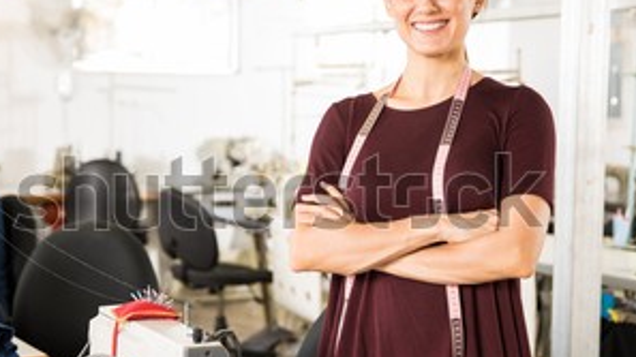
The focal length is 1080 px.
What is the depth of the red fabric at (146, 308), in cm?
158.9
